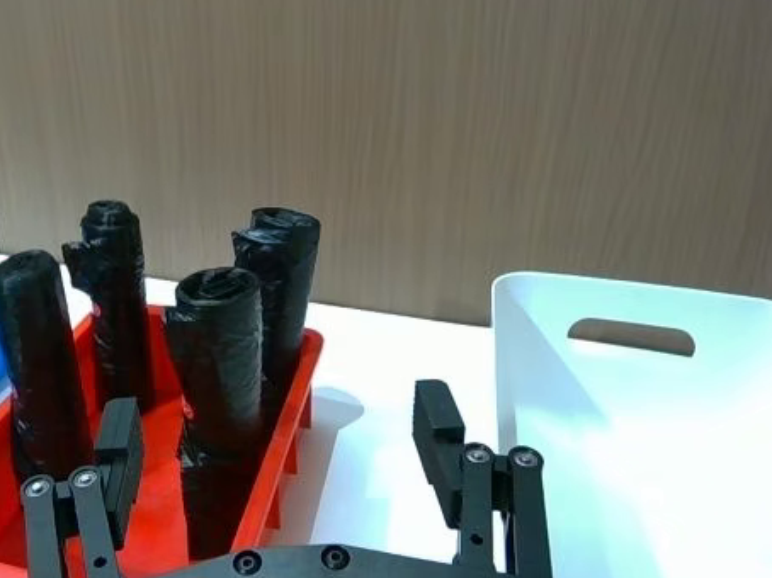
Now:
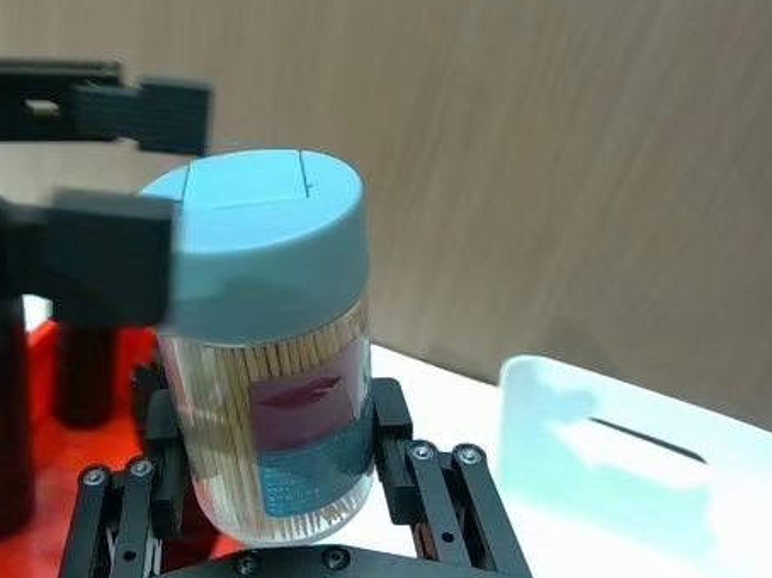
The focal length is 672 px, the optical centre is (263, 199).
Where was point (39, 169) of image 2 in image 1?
[54, 214]
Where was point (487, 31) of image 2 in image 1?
[424, 6]
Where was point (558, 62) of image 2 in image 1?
[490, 20]
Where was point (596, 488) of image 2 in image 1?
[602, 385]
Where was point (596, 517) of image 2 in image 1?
[609, 413]
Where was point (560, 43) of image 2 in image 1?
[488, 4]
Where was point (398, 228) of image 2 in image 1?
[385, 199]
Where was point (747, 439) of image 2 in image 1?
[719, 306]
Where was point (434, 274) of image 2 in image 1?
[425, 235]
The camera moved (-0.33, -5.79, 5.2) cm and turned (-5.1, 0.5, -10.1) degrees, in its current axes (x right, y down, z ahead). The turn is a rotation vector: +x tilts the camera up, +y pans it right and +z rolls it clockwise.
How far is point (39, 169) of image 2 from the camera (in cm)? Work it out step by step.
In image 1: (54, 214)
Lens distortion: small
With the camera's turn undone = (54, 214) rotated by (5.1, -0.5, 10.1) degrees = (53, 117)
Parallax in y = 117 - 169 = -52 px
Pixels from centre = 117 - 199 = -82 px
Depth = (focal length * move down - pixels from centre * move ahead) / parallax = (672 * (-5.79) - (-82) * 5.2) / (-52) = (-3890.88 - (-426.4)) / (-52) = -3464.48 / (-52) = 66.6 cm
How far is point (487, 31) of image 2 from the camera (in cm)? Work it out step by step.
In image 1: (424, 6)
Lens distortion: small
With the camera's turn undone = (424, 6) rotated by (5.1, -0.5, 10.1) degrees = (460, -28)
Parallax in y = -28 - 31 = -59 px
Pixels from centre = -28 - 199 = -227 px
Depth = (focal length * move down - pixels from centre * move ahead) / parallax = (672 * (-5.79) - (-227) * 5.2) / (-59) = (-3890.88 - (-1180.4)) / (-59) = -2710.48 / (-59) = 45.9 cm
